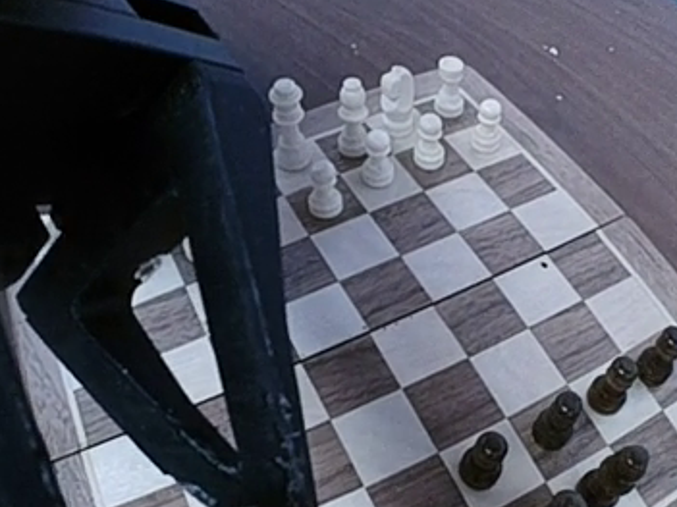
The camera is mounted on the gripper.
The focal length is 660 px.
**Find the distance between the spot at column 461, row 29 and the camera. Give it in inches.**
17.9 in

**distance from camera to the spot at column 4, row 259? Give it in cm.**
11.8 cm

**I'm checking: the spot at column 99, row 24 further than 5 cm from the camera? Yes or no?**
Yes

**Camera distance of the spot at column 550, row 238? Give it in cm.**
29.7 cm

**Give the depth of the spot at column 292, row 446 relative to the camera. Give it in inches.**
3.9 in

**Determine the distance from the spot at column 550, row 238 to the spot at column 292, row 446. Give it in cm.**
22.8 cm

